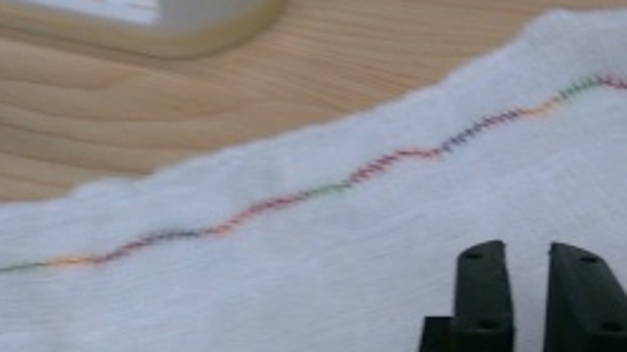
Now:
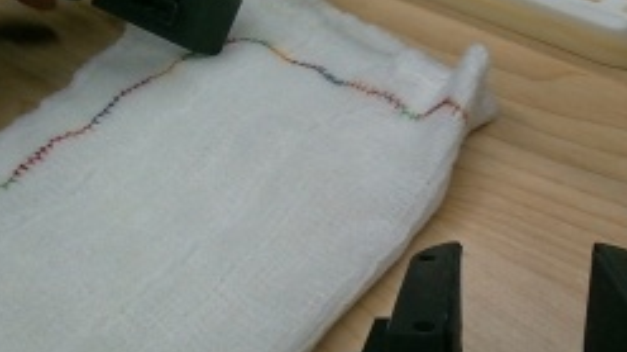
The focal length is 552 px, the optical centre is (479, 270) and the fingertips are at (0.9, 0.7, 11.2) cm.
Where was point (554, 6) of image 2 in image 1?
[87, 10]
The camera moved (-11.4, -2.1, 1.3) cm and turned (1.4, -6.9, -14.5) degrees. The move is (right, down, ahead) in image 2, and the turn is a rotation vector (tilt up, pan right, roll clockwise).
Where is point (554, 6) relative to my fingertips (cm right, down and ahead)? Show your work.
In image 1: (87, 10)
Lens distortion: small
Without the rotation = (87, 10) rotated by (-1.4, 6.9, 14.5) degrees = (251, -32)
Parallax in x = 251 - 554 = -303 px
Pixels from centre = 251 - 479 = -228 px
Depth = (focal length · move right - pixels from centre · move ahead) / parallax = (552 · (-11.4) - (-228) · 1.3) / (-303) = (-6292.8 - (-296.4)) / (-303) = -5996.4 / (-303) = 19.8 cm
Right of the camera = (x - centre x) · depth / focal length = (554 - 479) · 19.8 / 552 = 2.7 cm
Down from the camera = (y - centre y) · depth / focal length = (6 - 270) · 19.8 / 552 = -9.5 cm
Offset = (right, down, depth) - fingertips = (2.7, -9.5, 19.8) - (0.9, 0.7, 11.2) = (1.8, -10.2, 8.6) cm
Between the fingers? no
